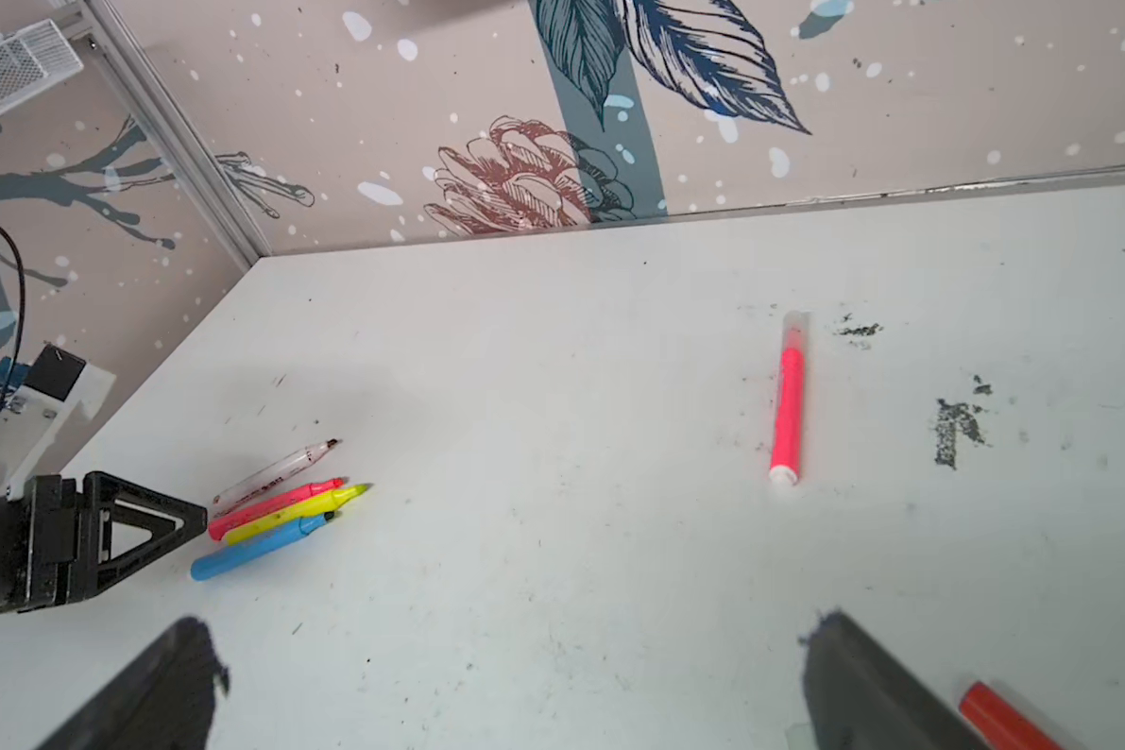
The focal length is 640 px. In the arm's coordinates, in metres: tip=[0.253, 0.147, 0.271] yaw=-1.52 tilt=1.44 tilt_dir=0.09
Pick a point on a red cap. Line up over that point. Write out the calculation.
Red cap: at (1019, 741)
Where the gripper would land: below the picture
Error right in the picture ~ 0.133 m
Error up in the picture ~ 0.060 m
Picture right, in the arm's axes = (cos(yaw), sin(yaw)) = (cos(-1.52), sin(-1.52)) = (0.051, -0.999)
Picture up, in the arm's axes = (-sin(yaw), cos(yaw)) = (0.999, 0.051)
Move = error right * picture right + error up * picture up = 0.133 * (0.051, -0.999) + 0.060 * (0.999, 0.051) = (0.067, -0.130) m
Target = tip + move = (0.253, 0.147) + (0.067, -0.130) = (0.320, 0.017) m
Distance to move = sqrt(0.067**2 + (-0.130)**2) = 0.146 m
Already lined up (within 0.02 m)? 0.146 >= 0.02, so no
